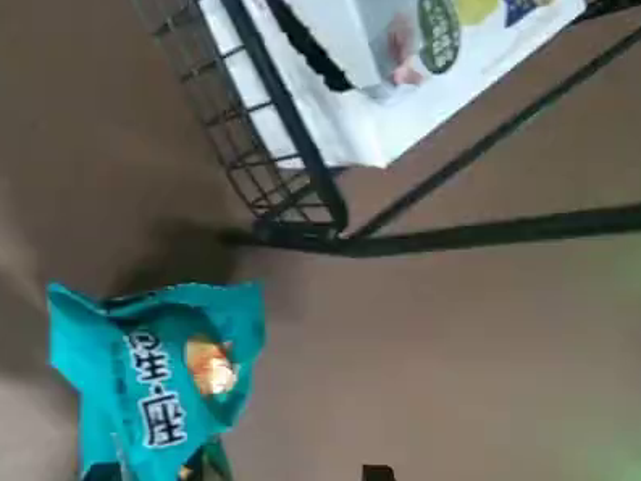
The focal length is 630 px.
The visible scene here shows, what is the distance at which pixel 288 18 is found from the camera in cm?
13.5

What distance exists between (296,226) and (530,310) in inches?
5.29

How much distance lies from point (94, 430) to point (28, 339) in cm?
3.0

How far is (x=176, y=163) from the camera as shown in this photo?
0.177 metres

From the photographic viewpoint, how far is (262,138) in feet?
0.537

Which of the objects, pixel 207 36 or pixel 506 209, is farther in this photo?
pixel 506 209

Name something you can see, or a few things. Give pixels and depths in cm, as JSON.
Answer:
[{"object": "loose teal chips packet", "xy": [165, 444], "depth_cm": 11.9}]

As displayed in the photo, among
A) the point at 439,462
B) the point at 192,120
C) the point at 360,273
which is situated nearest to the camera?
the point at 192,120

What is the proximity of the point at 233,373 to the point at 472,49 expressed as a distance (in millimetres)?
98

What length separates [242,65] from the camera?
0.148 metres

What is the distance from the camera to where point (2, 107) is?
0.152m

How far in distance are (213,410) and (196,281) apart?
62 mm

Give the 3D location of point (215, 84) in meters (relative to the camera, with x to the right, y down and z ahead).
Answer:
(-0.031, -0.045, 0.182)

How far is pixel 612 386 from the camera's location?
11.54 inches

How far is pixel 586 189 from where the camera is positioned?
0.274 metres

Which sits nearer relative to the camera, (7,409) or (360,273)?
(7,409)

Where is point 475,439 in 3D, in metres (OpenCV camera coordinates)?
(0.061, 0.079, 0.248)

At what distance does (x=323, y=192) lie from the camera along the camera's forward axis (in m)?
0.136
